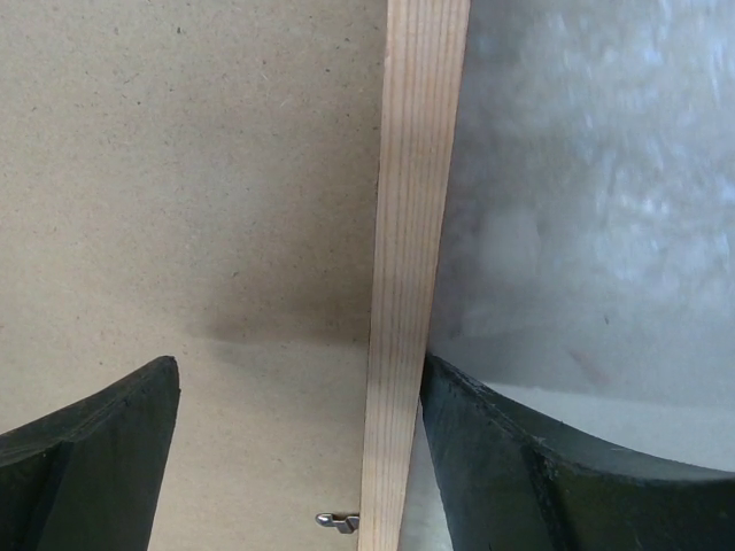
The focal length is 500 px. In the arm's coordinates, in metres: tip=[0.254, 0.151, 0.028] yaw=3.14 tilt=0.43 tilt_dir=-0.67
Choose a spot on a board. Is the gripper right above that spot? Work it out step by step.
Board: at (289, 471)
Going straight down, the gripper lands at: (312, 342)
Offset right in the picture ≈ -0.008 m
Offset up in the picture ≈ -0.067 m
Picture right, in the arm's axes = (cos(yaw), sin(yaw)) = (cos(3.14), sin(3.14)) = (-1.000, 0.002)
Picture up, in the arm's axes = (-sin(yaw), cos(yaw)) = (-0.002, -1.000)
Move = offset right · picture right + offset up · picture up = -0.008 · (-1.000, 0.002) + (-0.067) · (-0.002, -1.000) = (0.008, 0.067) m
New position = tip + move = (0.254, 0.151) + (0.008, 0.067) = (0.262, 0.218) m
Distance to move = √(0.008² + 0.067²) = 0.067 m
Lined up (within 0.02 m)? 0.067 ≥ 0.02, so no
